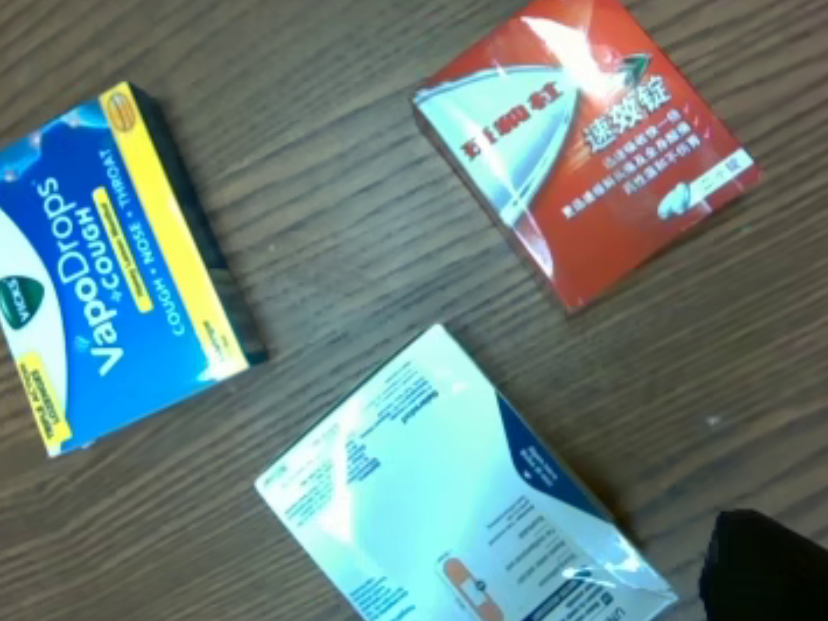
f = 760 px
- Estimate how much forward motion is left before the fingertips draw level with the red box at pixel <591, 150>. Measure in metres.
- around 0.16 m
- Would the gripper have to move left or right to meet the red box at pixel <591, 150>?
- right
